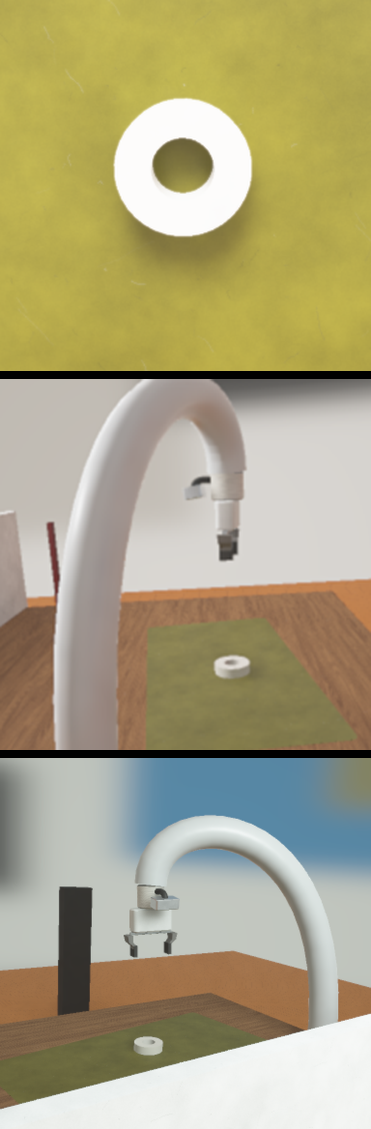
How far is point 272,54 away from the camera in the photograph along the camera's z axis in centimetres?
33.6

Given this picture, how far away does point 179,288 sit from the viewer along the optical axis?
359mm

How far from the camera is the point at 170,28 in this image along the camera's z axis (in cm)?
33.4

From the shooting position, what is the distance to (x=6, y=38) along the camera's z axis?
0.334 metres

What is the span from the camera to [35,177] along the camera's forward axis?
1.140 ft

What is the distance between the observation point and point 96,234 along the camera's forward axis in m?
0.353

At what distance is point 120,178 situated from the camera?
328mm

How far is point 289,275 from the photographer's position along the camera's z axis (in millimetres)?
357
